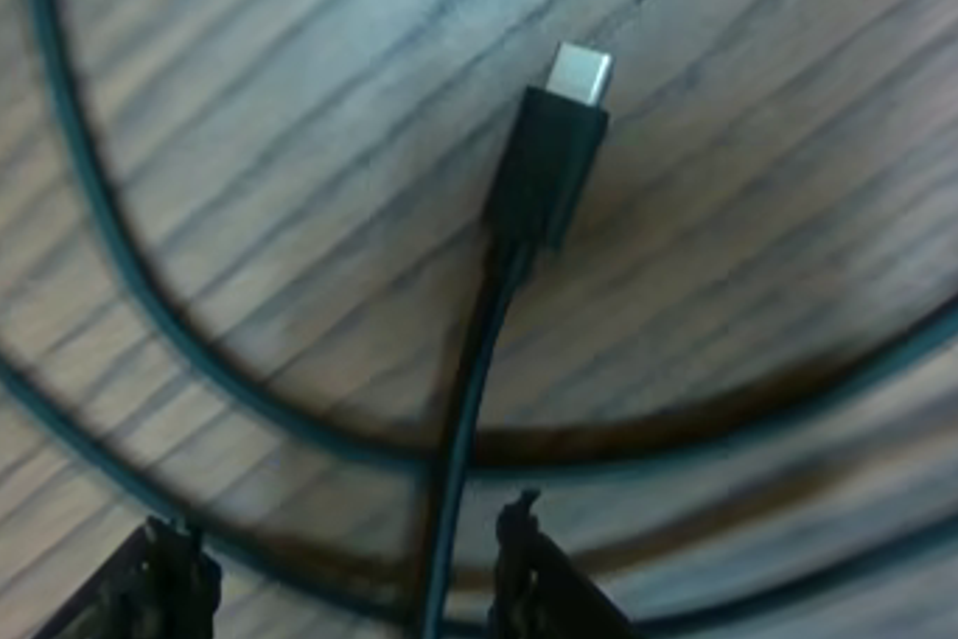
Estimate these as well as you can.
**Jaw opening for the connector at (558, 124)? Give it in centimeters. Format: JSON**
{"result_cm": 1.2}

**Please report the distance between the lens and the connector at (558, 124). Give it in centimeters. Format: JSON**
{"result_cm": 12.4}

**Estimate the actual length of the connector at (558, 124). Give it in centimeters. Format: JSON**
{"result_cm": 2.9}

